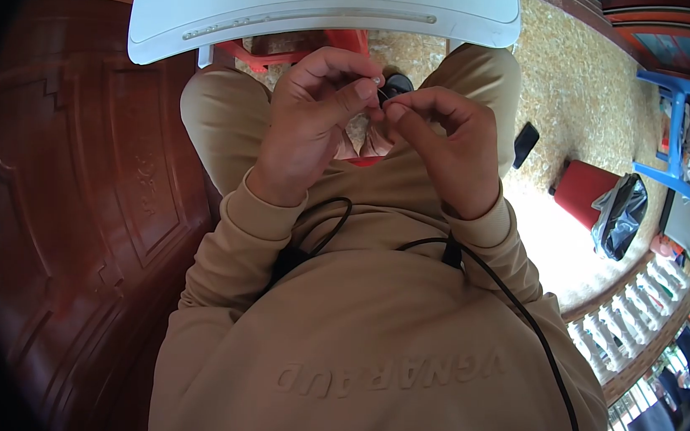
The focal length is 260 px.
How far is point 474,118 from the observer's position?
0.17 meters

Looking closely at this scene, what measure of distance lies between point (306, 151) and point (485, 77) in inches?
12.09

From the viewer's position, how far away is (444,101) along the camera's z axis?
0.17 m

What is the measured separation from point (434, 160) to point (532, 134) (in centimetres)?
86.7

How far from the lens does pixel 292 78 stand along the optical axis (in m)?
0.18

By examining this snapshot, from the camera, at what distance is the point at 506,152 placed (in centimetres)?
33.9

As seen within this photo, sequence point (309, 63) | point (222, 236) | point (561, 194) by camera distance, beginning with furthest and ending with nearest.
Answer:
point (561, 194) > point (222, 236) > point (309, 63)

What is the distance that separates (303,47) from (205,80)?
0.46 meters

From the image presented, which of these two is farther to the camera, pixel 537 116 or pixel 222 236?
pixel 537 116

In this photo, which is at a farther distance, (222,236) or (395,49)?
(395,49)

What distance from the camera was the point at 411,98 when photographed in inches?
7.22

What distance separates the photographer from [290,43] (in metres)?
0.64

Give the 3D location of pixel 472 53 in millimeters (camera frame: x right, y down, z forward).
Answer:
(198, -254, 307)

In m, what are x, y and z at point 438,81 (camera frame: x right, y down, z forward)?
(0.150, -0.217, 0.354)

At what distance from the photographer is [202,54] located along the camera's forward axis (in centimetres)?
45.3

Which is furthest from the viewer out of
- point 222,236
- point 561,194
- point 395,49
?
point 561,194

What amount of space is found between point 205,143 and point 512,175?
0.97m

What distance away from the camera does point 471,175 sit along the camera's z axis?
0.570ft

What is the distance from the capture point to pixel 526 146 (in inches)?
29.23

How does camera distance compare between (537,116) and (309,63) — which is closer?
(309,63)

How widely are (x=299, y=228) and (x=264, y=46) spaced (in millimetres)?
641

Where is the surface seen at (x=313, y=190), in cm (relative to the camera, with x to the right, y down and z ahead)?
(-4.9, -3.8, 39.0)

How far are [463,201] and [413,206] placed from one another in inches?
6.20
